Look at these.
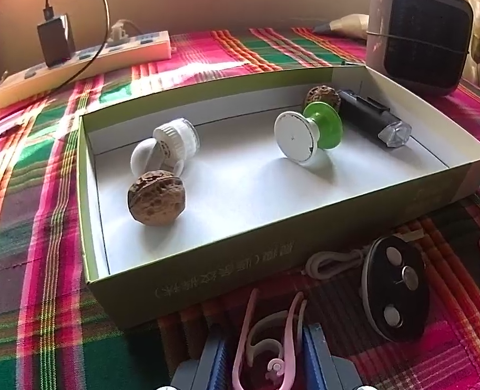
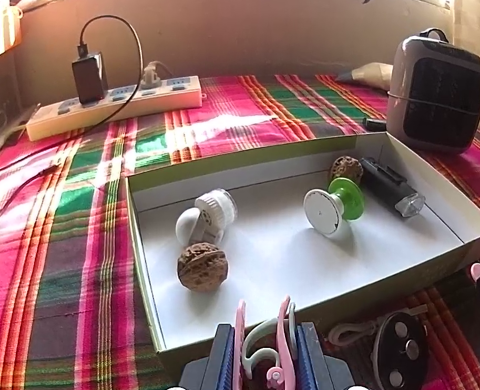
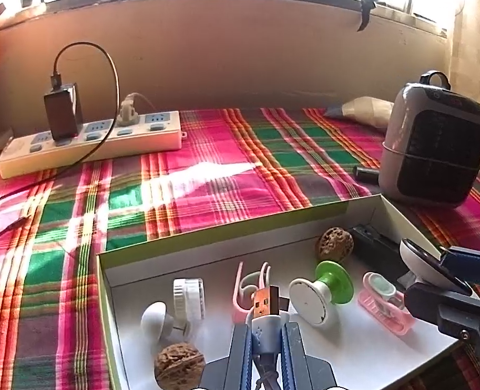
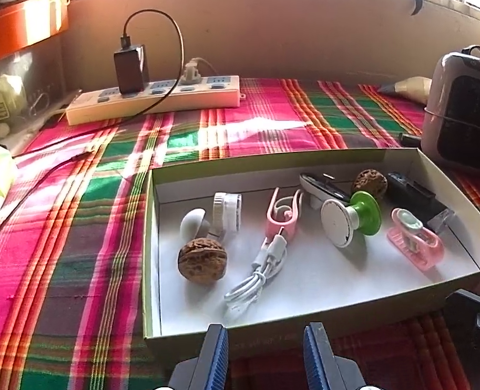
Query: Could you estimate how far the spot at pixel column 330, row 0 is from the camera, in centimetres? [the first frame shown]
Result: I'd say 54.6 centimeters.
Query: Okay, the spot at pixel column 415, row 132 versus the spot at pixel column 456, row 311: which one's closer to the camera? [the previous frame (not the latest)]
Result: The spot at pixel column 456, row 311 is closest.
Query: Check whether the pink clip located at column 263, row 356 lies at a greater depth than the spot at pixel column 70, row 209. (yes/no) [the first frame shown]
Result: No
